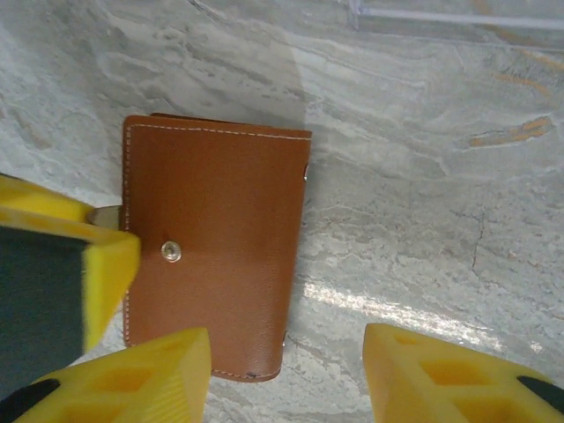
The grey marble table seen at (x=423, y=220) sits 12.9 cm from the camera.
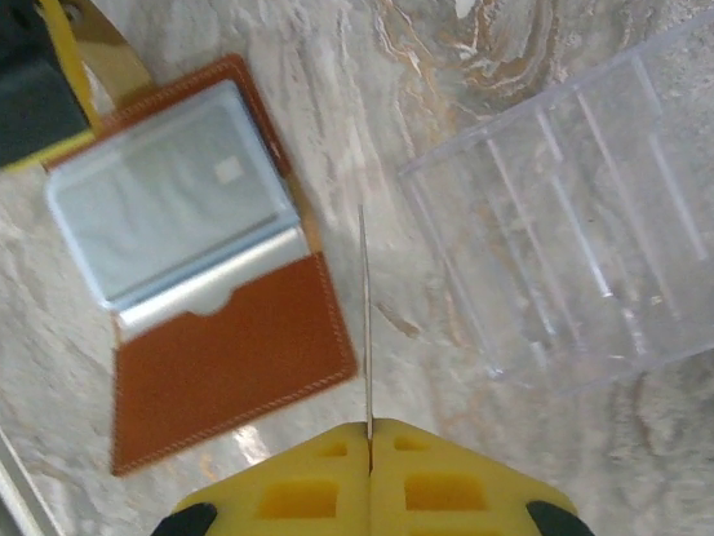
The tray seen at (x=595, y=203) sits 21.8 cm from the camera.
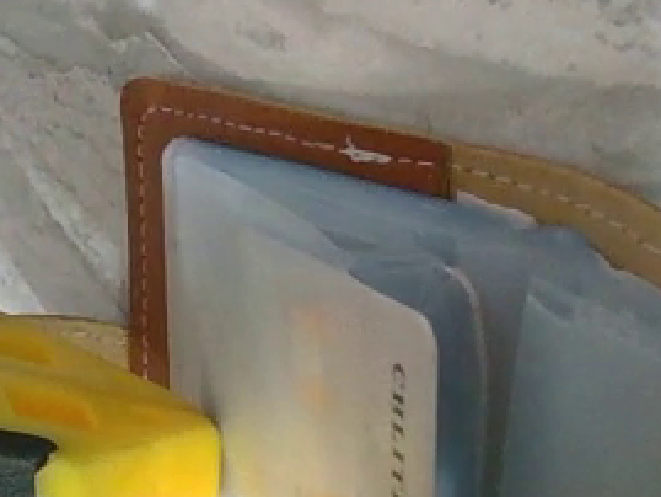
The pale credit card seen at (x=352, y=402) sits 9.8 cm from the camera.
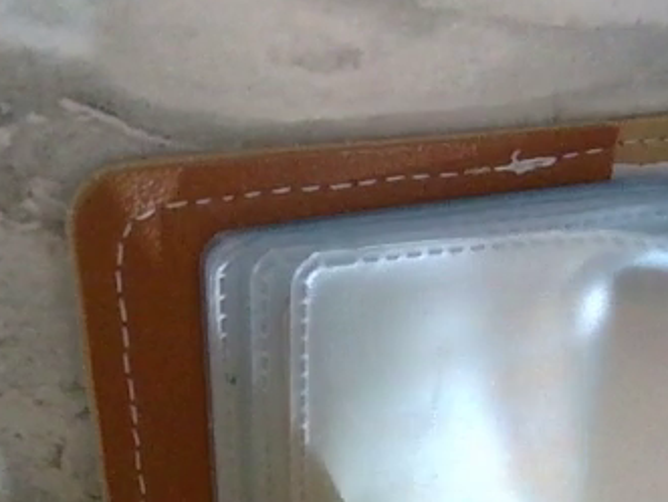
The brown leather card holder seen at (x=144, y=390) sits 7.6 cm from the camera.
